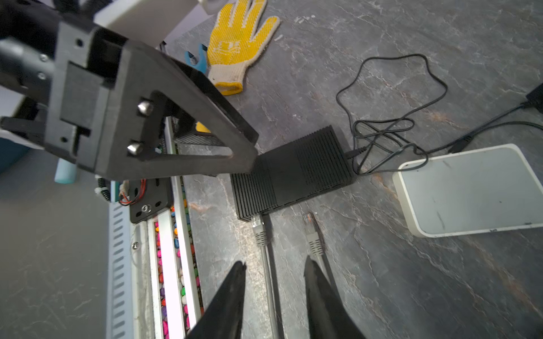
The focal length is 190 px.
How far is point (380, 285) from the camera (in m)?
0.188
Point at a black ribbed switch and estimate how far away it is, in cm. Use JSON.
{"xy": [293, 170], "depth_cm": 22.6}
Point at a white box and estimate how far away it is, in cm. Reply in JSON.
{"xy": [470, 188], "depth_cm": 17.6}
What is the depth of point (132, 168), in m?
0.099
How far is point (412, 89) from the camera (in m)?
0.245
